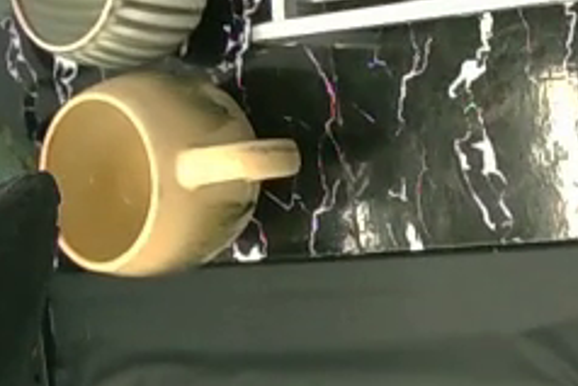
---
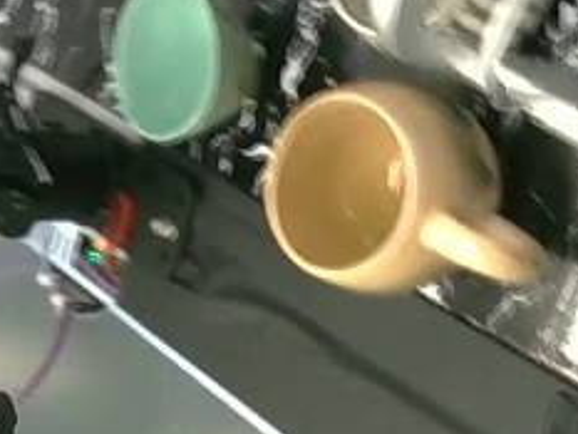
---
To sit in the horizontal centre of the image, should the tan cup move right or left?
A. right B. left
B.
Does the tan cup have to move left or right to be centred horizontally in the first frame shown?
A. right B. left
A.
